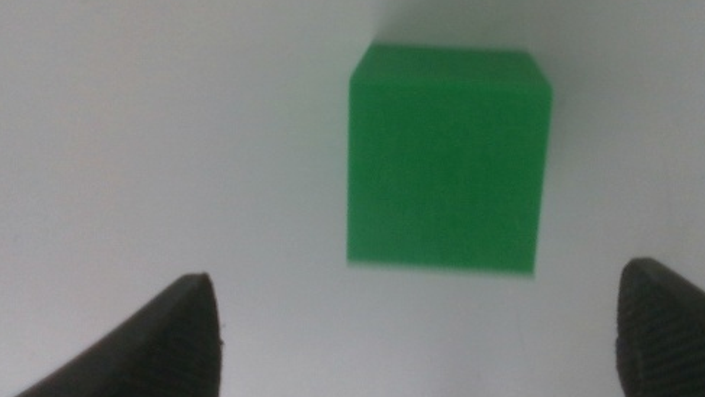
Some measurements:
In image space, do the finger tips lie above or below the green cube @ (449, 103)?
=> Below.
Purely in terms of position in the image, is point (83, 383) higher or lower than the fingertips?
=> Lower.
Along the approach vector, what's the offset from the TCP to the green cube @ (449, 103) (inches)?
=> Roughly 1.8 inches.
